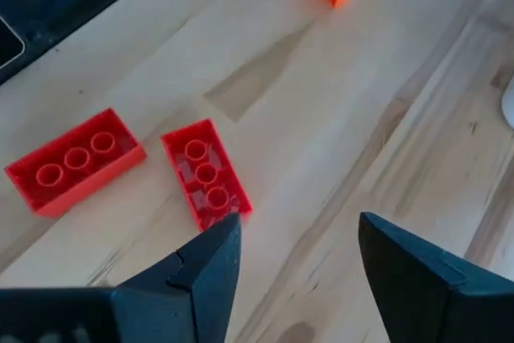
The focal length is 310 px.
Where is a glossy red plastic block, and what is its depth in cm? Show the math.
Position in the image: (79, 162)
Edge pixels: (59, 137), (94, 190)
Size in the image = √((94 − 59)² + (190 − 137)²) = 64 px
Physical size ≈ 3.5 cm
Depth = focal length × physical size / size in the image = 310 × 3.5 / 64 = 17.0 cm
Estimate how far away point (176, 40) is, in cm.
23.1
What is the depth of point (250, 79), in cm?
23.0
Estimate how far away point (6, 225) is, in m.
0.177
